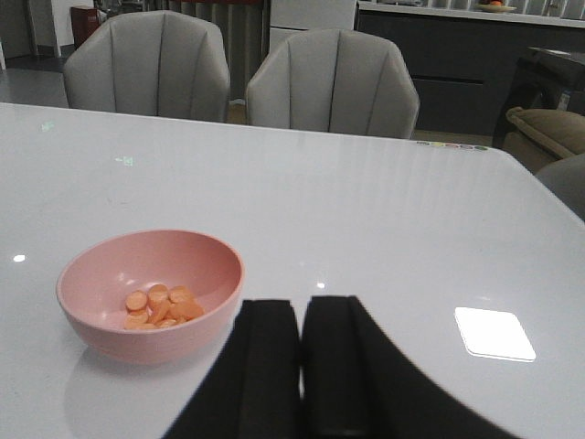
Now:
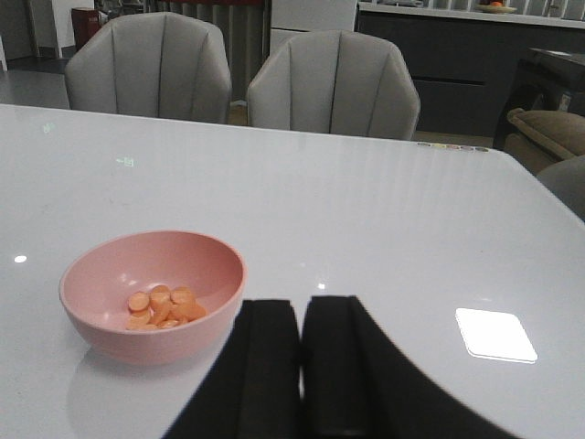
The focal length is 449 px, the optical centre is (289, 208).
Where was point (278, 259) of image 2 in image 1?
[277, 258]
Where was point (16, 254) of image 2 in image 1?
[15, 254]
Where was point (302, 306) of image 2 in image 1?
[301, 306]
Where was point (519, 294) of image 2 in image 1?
[518, 293]
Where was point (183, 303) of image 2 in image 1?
[181, 302]
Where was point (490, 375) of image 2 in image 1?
[489, 374]
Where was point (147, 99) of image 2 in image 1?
[146, 97]
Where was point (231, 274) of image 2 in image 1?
[230, 274]
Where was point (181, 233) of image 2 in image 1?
[179, 232]
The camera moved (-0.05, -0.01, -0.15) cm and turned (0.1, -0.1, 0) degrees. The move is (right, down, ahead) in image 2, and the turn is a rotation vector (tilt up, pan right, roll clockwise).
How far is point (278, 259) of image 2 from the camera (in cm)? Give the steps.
In image 1: (277, 258)
Lens distortion: small
Corrected for the turn = (277, 258) rotated by (-0.1, 0.1, 0) degrees = (278, 259)
Parallax in x = 278 - 278 = 0 px, too small to triangulate
Depth by eye ≈ 48.2 cm
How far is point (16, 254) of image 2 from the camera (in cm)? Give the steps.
In image 1: (15, 254)
Lens distortion: small
Corrected for the turn = (15, 254) rotated by (-0.1, 0.1, 0) degrees = (16, 255)
Parallax in y = 255 - 254 = 1 px, too small to triangulate
Depth by eye ≈ 45.6 cm
